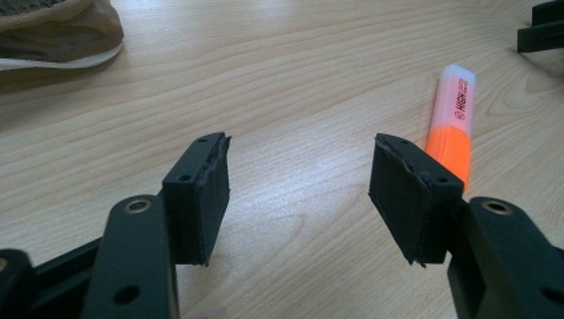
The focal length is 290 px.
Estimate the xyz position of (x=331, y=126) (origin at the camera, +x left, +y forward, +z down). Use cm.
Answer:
(-3.1, 17.9, -2.0)

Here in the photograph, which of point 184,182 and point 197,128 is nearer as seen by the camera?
point 184,182

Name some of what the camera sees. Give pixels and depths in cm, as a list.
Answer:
- pouch (60, 31): 12.8 cm
- highlighter (454, 122): 18.5 cm

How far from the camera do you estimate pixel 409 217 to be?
84 millimetres

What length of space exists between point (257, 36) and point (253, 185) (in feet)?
0.411

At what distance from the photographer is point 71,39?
134mm

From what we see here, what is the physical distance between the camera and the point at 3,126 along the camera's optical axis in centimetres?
13.3

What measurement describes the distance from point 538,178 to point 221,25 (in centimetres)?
24.6

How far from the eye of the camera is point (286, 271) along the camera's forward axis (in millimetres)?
125

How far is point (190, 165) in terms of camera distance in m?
0.084

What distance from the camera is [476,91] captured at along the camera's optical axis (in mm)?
238

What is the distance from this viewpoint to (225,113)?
0.166 meters

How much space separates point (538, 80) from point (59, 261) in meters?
0.373

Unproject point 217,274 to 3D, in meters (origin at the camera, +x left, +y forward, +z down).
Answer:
(0.027, 0.119, 0.047)

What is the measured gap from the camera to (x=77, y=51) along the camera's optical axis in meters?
0.140

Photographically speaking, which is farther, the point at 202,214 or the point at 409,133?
the point at 409,133

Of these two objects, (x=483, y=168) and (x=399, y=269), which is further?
(x=483, y=168)

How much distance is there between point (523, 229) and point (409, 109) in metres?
0.156
